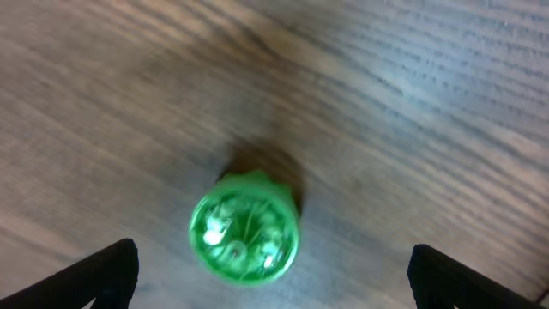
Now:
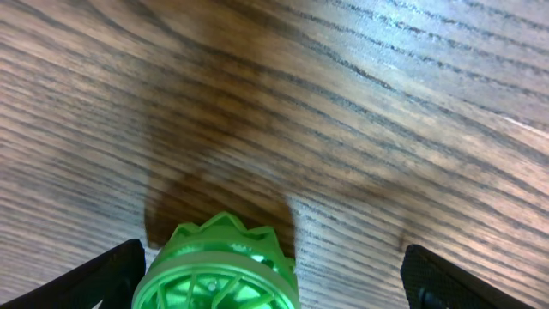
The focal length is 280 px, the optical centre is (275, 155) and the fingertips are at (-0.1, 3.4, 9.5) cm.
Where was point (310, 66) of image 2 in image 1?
[349, 75]
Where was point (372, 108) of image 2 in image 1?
[389, 105]
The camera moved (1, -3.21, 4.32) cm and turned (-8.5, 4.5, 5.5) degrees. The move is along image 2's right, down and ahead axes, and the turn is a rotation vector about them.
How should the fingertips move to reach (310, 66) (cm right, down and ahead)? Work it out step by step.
Same point in image 1: (349, 75)
Lens distortion: small
With the camera's turn undone = (349, 75) rotated by (8.5, -4.5, -5.5) degrees = (319, 23)
Disparity in y = 23 − 66 = -43 px
Pixels from centre = 23 − 155 = -132 px
Depth = (focal length × move down − pixels from centre × move ahead) / disparity = (280 × (-3.21) − (-132) × 4.32) / (-43) = (-898.8 − (-570.24)) / (-43) = -328.56 / (-43) = 7.6 cm
Right of the camera = (x − centre x) × depth / focal length = (310 − 275) × 7.6 / 280 = 0.9 cm
Down from the camera = (y − centre y) × depth / focal length = (66 − 155) × 7.6 / 280 = -2.4 cm
Offset = (right, down, depth) − fingertips = (0.9, -2.4, 7.6) − (-0.1, 3.4, 9.5) = (1.0, -5.8, -1.9) cm
Would closing now pinch that exact spot? no
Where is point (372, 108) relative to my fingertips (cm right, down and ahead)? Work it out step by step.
Same point in image 1: (389, 105)
Lens distortion: small
With the camera's turn undone = (389, 105) rotated by (8.5, -4.5, -5.5) degrees = (361, 53)
Disparity in y = 53 − 108 = -55 px
Pixels from centre = 53 − 155 = -102 px
Depth = (focal length × move down − pixels from centre × move ahead) / disparity = (280 × (-3.21) − (-102) × 4.32) / (-55) = (-898.8 − (-440.64)) / (-55) = -458.16 / (-55) = 8.3 cm
Right of the camera = (x − centre x) × depth / focal length = (372 − 275) × 8.3 / 280 = 2.9 cm
Down from the camera = (y − centre y) × depth / focal length = (108 − 155) × 8.3 / 280 = -1.4 cm
Offset = (right, down, depth) − fingertips = (2.9, -1.4, 8.3) − (-0.1, 3.4, 9.5) = (3.0, -4.8, -1.2) cm
Would closing now pinch that exact spot? no
